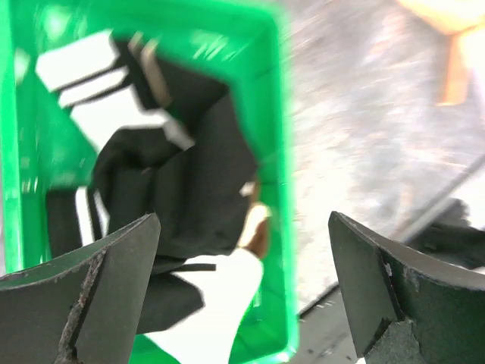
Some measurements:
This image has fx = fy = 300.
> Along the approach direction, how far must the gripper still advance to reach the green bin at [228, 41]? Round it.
Roughly 11 inches.
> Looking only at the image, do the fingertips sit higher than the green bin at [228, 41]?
Nope.
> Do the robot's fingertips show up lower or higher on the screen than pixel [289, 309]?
Higher.
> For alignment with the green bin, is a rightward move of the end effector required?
Nope.
